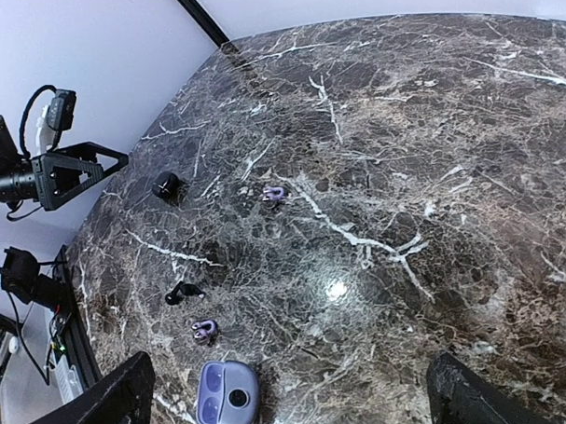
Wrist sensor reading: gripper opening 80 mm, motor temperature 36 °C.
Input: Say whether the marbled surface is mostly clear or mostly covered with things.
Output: mostly clear
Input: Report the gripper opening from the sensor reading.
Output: The gripper opening is 80 mm.
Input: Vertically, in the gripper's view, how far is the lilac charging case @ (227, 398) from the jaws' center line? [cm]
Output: 13.9 cm down
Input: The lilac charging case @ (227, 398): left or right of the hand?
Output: Left
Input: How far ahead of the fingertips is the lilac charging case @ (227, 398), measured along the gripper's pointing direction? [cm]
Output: About 7.3 cm
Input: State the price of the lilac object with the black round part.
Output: Can't tell from the photo
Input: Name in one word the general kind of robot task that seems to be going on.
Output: Manipulation
